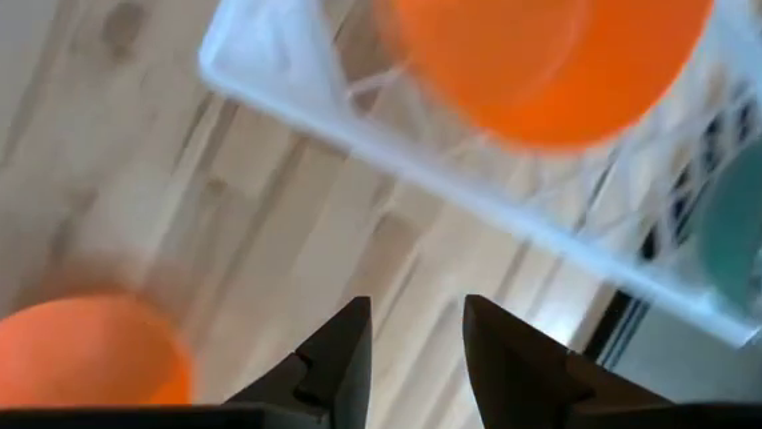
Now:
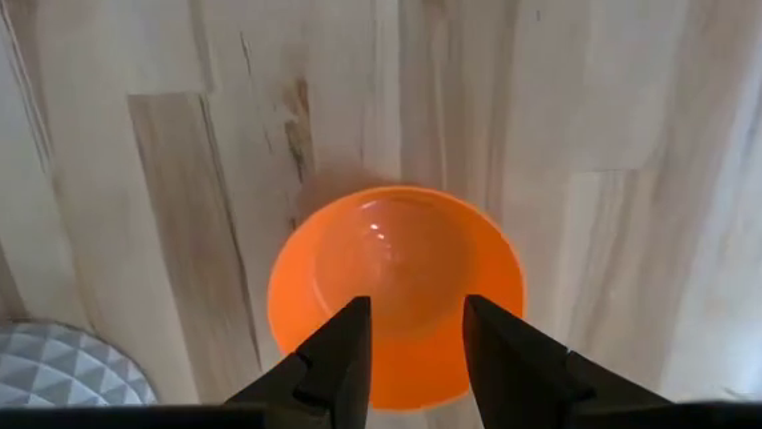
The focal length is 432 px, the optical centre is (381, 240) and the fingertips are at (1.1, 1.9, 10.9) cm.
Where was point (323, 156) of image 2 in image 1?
[82, 252]
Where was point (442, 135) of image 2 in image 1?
[188, 269]
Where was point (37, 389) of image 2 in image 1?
out of view
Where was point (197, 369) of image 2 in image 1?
out of view
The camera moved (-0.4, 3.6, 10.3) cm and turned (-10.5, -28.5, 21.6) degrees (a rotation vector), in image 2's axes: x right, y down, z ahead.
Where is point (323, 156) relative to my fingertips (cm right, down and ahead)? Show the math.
Match in image 1: (82, 252)
Lens distortion: small
Corrected for the turn = (82, 252) rotated by (10.5, 28.5, -21.6) degrees = (338, 232)
Disparity in y = 232 - 156 = 76 px
Pixels from centre = 232 - 240 = -8 px
Depth = (focal length * move down - pixels from centre * move ahead) / disparity = (432 * 3.6 - (-8) * 10.3) / 76 = (1555.2 - (-82.4)) / 76 = 1637.6 / 76 = 21.5 cm
Right of the camera = (x - centre x) * depth / focal length = (323 - 381) * 21.5 / 432 = -2.9 cm
Down from the camera = (y - centre y) * depth / focal length = (156 - 240) * 21.5 / 432 = -4.2 cm
From the fingertips = (right, down, depth) - fingertips = (-2.9, -4.2, 21.5) - (1.1, 1.9, 10.9) = (-4.0, -6.1, 10.6) cm
Is that point where the fingertips would close? no
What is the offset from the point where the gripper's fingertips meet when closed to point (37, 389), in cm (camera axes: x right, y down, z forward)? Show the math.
Match in image 1: out of view, so can't triangulate
Estimated depth ~ 21.9 cm
Right of the camera ~ -17.7 cm
Down from the camera ~ 7.6 cm
From the fingertips = (right, down, depth) - fingertips = (-17.7, 7.6, 21.9) - (1.1, 1.9, 10.9) = (-18.8, 5.7, 11.0) cm
Is that point where the fingertips would close? no
